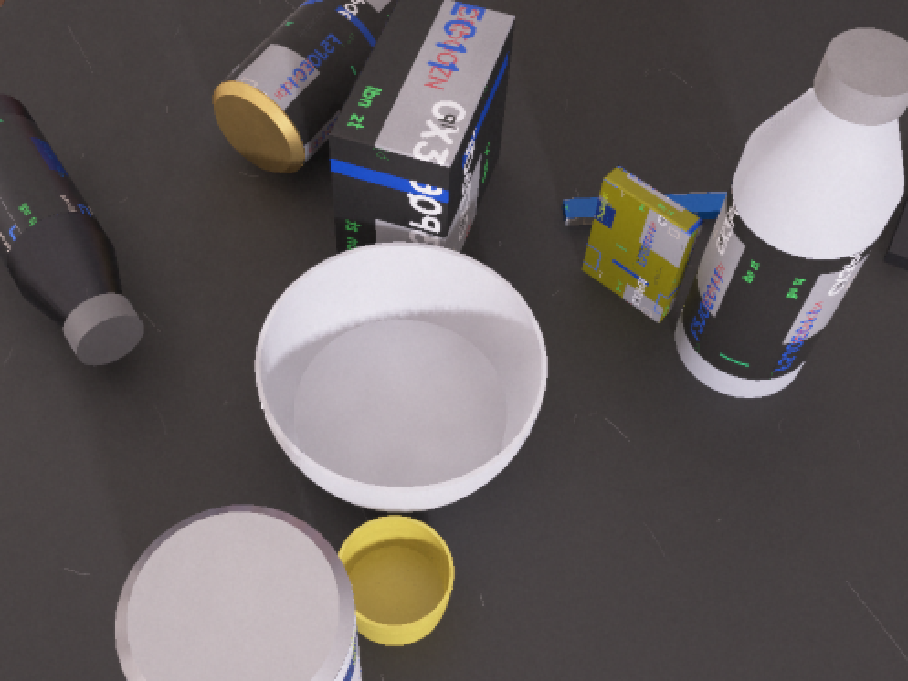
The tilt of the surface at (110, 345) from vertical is 0 degrees.
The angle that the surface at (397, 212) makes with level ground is 90 degrees.
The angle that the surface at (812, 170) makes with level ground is 66 degrees.
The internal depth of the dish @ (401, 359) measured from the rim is 1.6 in.
